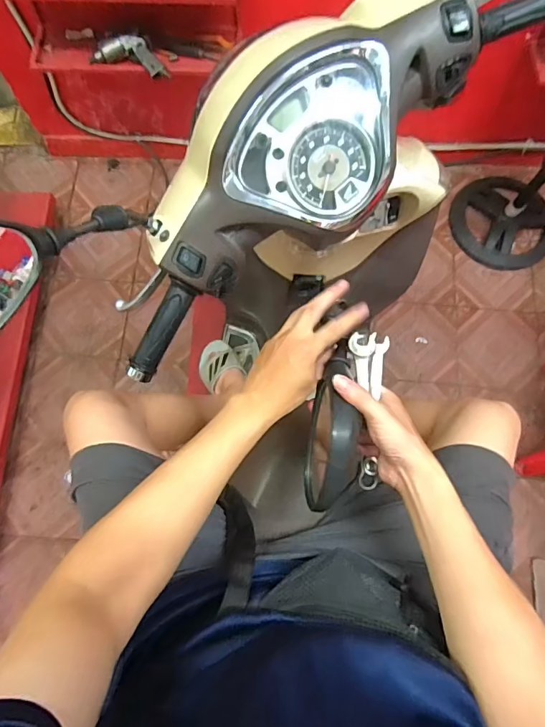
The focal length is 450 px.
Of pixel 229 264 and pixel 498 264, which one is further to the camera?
pixel 498 264

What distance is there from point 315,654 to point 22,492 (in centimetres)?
144.6

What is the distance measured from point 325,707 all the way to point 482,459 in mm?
399

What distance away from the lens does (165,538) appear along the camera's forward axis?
1.278 feet

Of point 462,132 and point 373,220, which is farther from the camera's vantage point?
point 462,132

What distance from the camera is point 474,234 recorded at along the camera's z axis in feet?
5.777

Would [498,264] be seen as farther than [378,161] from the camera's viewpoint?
Yes

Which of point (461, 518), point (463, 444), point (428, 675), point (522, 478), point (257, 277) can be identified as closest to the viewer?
point (428, 675)

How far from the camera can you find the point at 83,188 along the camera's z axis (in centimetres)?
183.2

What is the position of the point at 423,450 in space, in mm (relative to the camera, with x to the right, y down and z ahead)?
(151, 87, 451)

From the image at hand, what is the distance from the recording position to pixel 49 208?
1.689 m

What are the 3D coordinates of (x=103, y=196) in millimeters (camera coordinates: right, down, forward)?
(-688, -679, 1833)

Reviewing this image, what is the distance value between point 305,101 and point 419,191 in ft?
0.843

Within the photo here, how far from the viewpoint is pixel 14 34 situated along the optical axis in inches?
55.33

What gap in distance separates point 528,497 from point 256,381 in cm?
133.3

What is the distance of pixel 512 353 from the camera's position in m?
1.616

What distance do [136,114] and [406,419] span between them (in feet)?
5.482

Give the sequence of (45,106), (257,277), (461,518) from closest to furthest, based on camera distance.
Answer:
1. (461,518)
2. (257,277)
3. (45,106)

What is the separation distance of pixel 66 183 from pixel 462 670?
199.6cm

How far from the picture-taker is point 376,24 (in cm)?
47.9

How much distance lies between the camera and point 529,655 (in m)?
0.350

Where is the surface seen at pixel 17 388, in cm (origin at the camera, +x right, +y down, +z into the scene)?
(-84.5, 8.2, 149.2)

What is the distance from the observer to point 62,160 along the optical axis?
1813 mm
